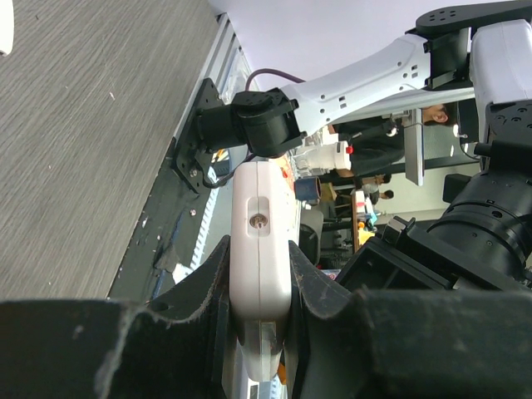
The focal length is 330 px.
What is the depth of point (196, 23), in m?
0.532
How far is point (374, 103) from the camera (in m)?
0.745
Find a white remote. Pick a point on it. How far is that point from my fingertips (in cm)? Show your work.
Where the fingertips would meet: at (259, 241), depth ≈ 14.9 cm
White remote: at (259, 274), depth ≈ 8.5 cm
Forward = object depth - fingertip depth = 8.5 - 14.9 = -6.4 cm
Right of the fingertips ≈ 0.2 cm
Down from the fingertips ≈ 0.1 cm
Straight-line distance = √(forward² + right² + down²) = √((-6.4)² + 0.2² + 0.1²) = 6.4 cm
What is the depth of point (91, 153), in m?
0.303
